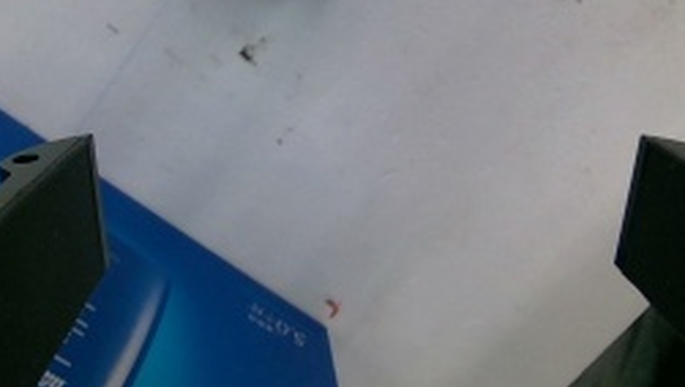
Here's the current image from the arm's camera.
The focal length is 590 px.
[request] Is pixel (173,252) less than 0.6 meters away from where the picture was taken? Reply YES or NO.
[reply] YES
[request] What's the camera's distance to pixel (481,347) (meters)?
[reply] About 0.334 meters.
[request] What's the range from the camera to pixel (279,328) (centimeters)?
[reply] I'd say 27.2 centimeters.
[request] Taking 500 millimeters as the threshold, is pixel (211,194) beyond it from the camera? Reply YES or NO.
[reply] NO
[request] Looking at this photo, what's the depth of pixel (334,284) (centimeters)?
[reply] The depth is 30.5 centimeters.
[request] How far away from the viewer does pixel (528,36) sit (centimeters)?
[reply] That's 27.3 centimeters.
